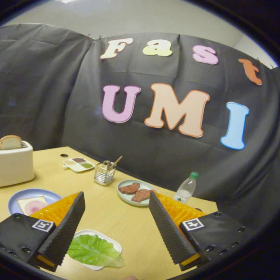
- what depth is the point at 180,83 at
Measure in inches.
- 28 in
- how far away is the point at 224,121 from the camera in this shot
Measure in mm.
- 643 mm
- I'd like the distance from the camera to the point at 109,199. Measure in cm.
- 48 cm
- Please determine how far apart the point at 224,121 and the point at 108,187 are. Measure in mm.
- 777 mm
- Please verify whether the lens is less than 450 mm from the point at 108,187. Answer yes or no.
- no
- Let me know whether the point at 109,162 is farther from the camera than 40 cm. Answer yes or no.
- yes
